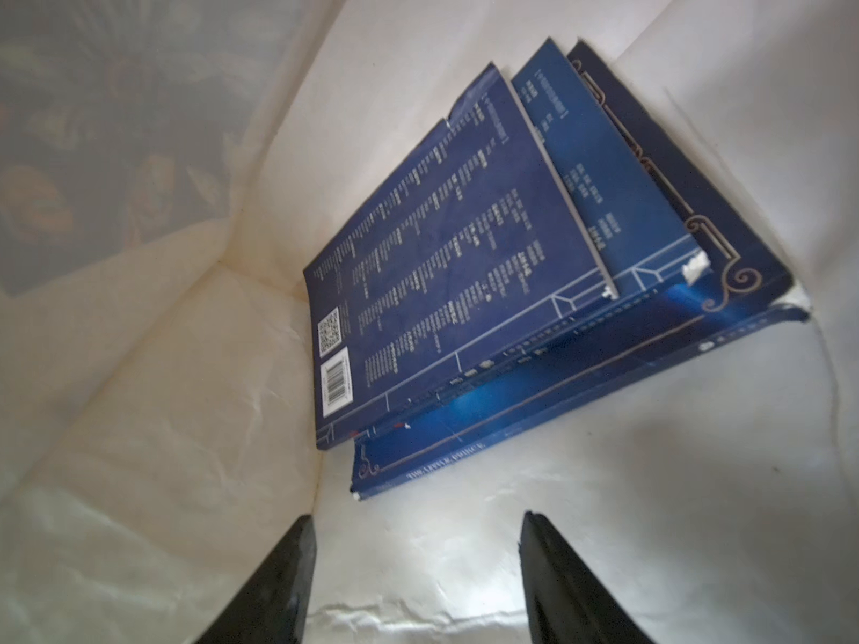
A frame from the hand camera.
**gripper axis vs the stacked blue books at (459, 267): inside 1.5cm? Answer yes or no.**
No

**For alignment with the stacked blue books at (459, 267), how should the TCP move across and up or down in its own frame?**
Right by 0.6in / up by 1.3in

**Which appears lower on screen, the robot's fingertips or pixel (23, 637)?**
Pixel (23, 637)

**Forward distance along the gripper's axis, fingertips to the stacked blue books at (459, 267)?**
4.3in

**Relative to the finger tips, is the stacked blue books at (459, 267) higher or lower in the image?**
Higher

